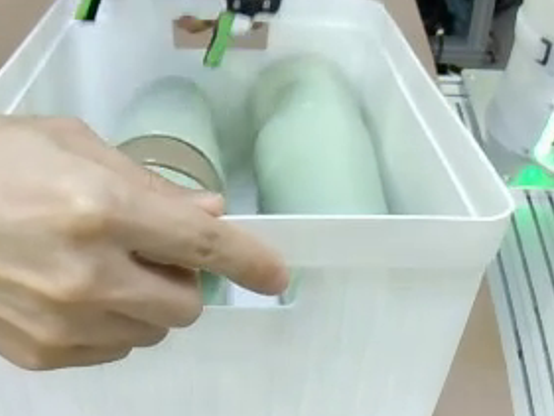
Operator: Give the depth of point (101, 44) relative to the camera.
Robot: 545 millimeters
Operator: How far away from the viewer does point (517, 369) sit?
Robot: 710 millimeters
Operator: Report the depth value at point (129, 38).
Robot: 545 millimeters
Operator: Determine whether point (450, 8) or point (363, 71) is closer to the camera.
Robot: Point (363, 71)
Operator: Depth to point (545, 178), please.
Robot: 890 millimeters
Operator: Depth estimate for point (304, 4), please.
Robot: 533 millimeters
